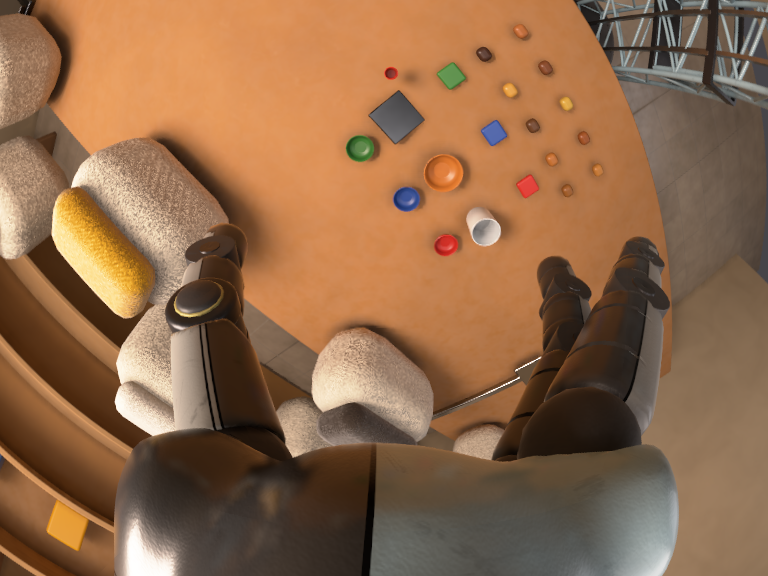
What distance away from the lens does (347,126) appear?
0.700 meters

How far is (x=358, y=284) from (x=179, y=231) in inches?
22.31

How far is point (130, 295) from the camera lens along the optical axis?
1.647 ft

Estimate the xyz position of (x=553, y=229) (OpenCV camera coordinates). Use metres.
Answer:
(0.518, -0.179, 0.841)

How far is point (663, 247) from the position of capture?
0.835m

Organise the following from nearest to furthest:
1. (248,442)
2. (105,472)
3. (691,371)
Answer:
(248,442) → (105,472) → (691,371)

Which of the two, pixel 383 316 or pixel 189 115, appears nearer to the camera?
pixel 189 115

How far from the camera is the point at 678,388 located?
1.592 m

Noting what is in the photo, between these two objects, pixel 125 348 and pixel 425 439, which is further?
pixel 425 439

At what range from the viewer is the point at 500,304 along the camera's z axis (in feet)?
3.358

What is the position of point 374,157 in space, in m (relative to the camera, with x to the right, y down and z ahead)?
(-0.024, -0.335, 0.748)

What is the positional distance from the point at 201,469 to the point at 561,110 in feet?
2.999

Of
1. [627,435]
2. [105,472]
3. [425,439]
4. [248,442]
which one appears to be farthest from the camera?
[425,439]

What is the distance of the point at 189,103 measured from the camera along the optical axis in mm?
637

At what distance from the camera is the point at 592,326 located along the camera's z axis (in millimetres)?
66

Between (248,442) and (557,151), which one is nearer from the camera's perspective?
(248,442)

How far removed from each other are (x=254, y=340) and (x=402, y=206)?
79.65 inches

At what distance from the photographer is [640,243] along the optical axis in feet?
0.359

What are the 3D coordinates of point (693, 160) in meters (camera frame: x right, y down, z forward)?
(2.139, -0.881, 1.240)

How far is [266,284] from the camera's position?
1.008 metres

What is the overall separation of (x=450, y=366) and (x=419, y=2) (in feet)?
4.066

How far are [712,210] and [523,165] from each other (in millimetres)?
2368

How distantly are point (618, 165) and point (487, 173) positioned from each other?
1.427ft
